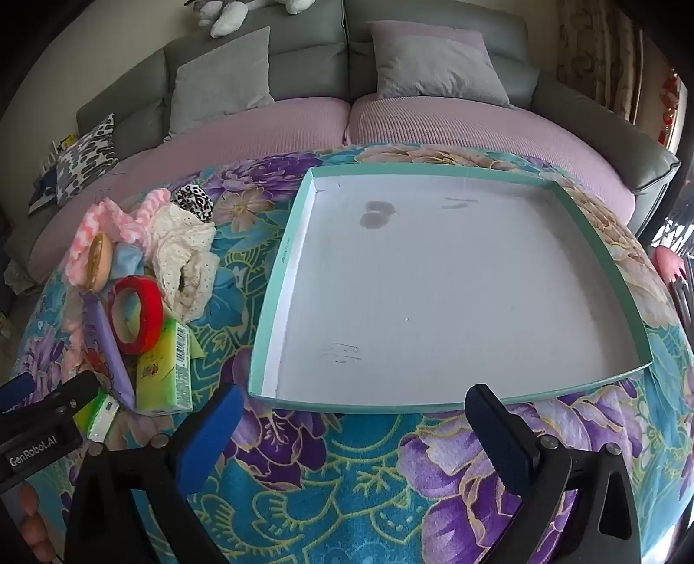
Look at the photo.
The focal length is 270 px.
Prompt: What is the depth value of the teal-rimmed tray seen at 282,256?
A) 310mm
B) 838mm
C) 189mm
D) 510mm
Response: C

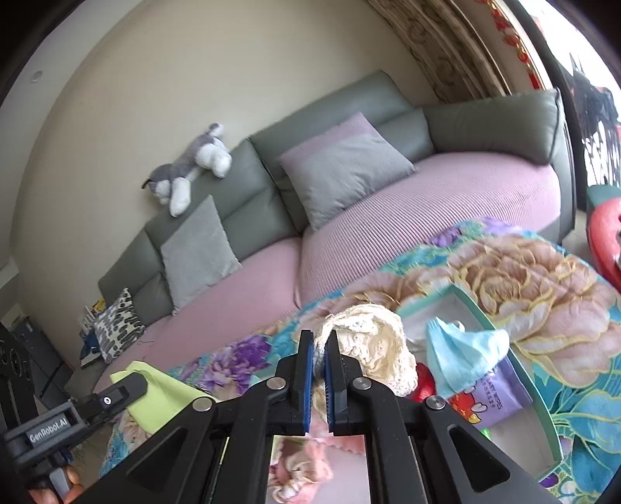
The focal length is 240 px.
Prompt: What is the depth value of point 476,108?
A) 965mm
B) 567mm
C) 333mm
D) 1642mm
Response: B

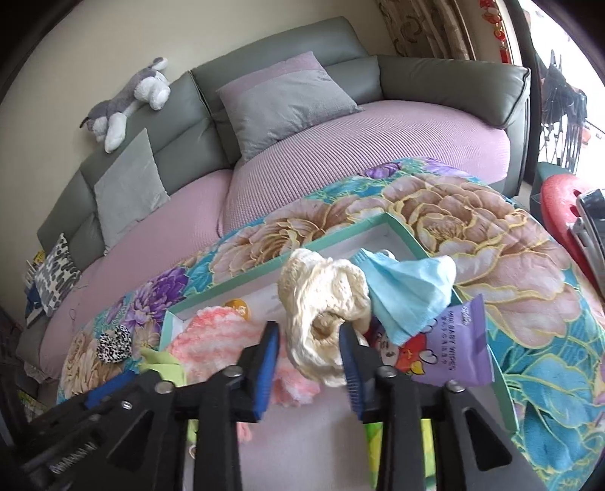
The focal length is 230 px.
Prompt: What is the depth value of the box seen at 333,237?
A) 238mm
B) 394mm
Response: A

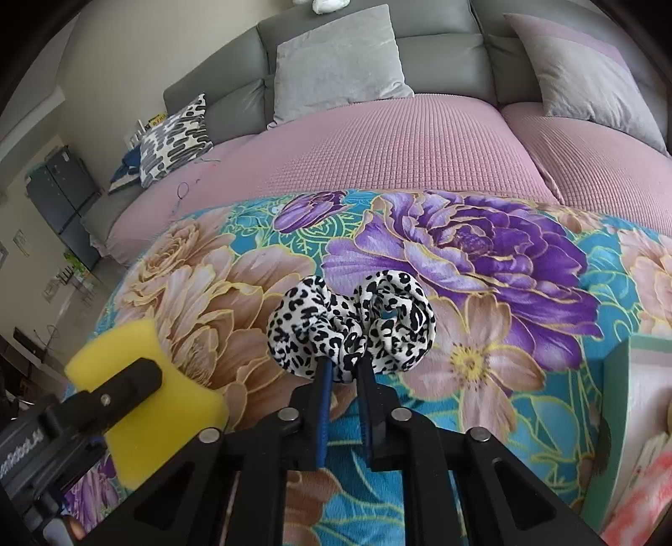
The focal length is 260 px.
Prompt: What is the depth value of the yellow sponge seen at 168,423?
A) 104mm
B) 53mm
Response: A

